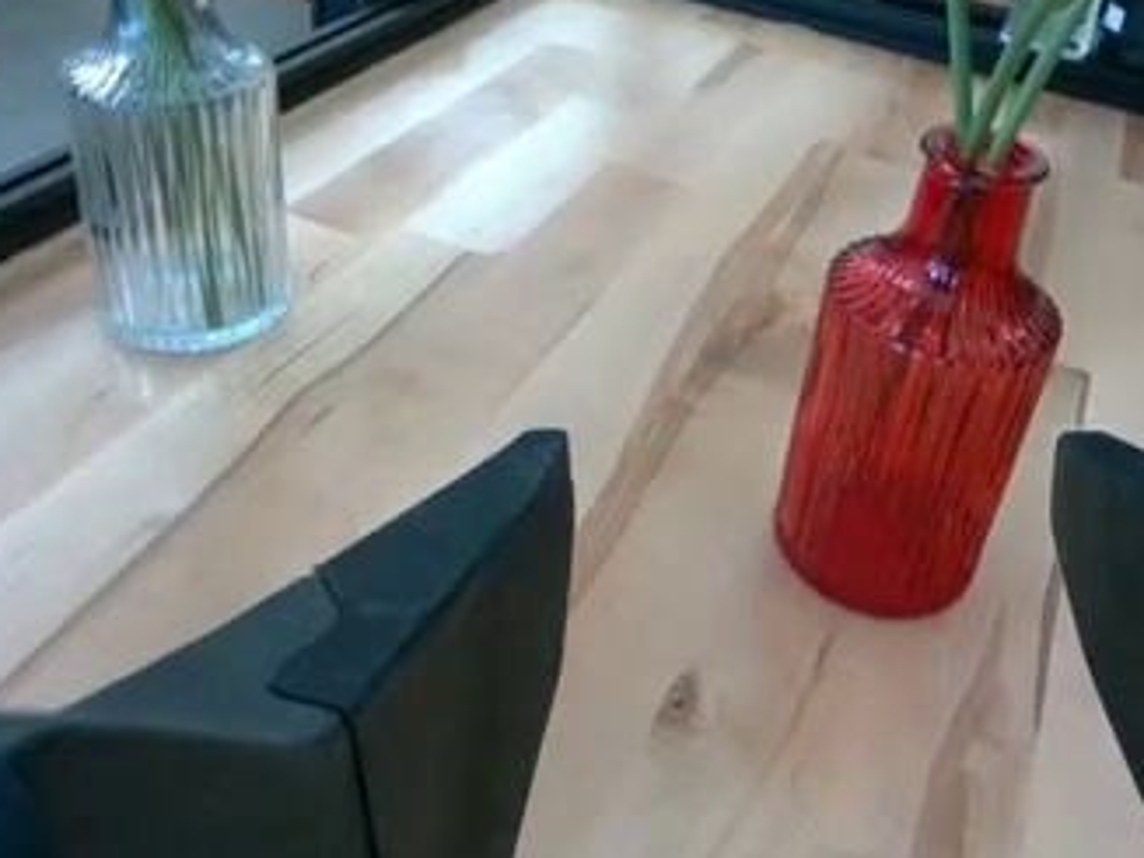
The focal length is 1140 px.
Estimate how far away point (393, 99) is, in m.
0.533
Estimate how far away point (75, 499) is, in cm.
30.2
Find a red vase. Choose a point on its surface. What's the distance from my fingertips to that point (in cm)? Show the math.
Where the fingertips would meet: pixel (821, 478), depth ~ 11.0 cm
Red vase: pixel (935, 323), depth ~ 26.2 cm
Ahead = object depth - fingertip depth = 26.2 - 11.0 = 15.2 cm
Right of the fingertips ~ 4.1 cm
Down from the fingertips ~ -0.9 cm
Distance = sqrt(ahead**2 + right**2 + down**2) = sqrt(15.2**2 + 4.1**2 + (-0.9)**2) = 15.8 cm
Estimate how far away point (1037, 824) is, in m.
0.260
